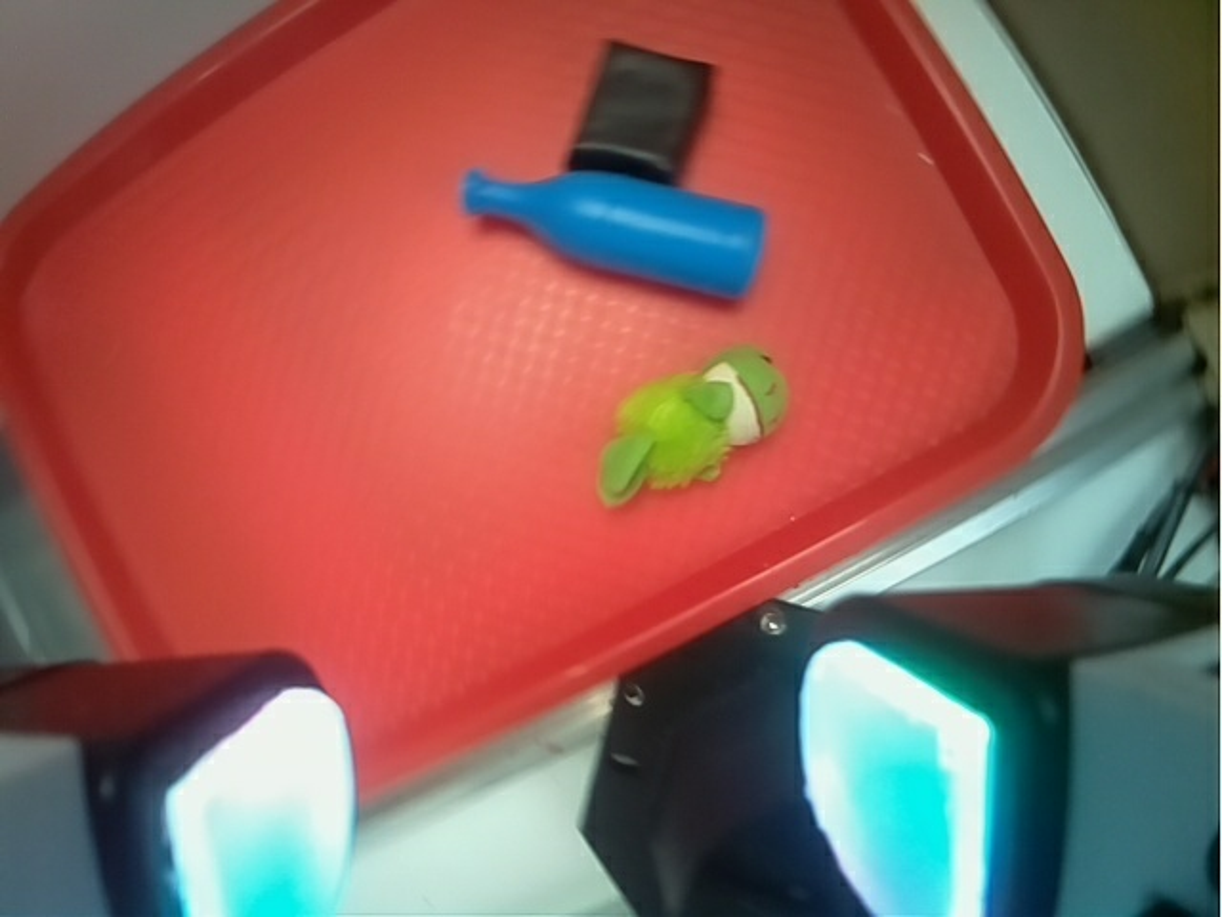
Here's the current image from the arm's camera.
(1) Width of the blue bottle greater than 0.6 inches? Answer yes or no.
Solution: Yes
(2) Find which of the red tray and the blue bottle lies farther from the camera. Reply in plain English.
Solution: The red tray, I'd say.
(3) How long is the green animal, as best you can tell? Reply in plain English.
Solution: It comes to about 2.8 inches.
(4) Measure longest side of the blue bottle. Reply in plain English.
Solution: Around 4.2 inches, longest side.
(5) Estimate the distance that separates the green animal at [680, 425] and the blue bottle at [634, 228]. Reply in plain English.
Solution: Just about 2.8 inches.
